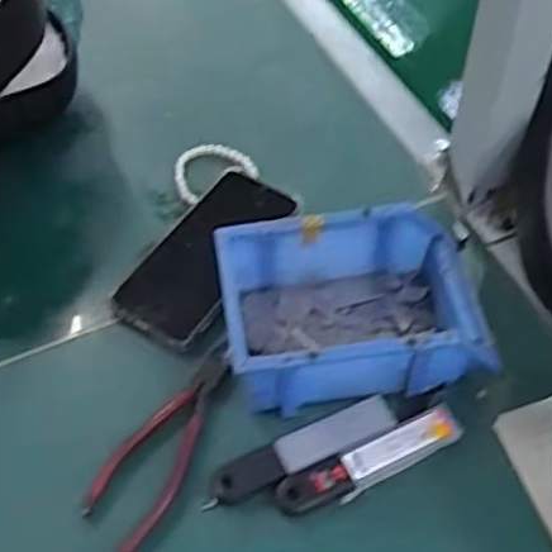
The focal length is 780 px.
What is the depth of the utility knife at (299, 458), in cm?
51.4
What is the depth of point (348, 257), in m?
0.502
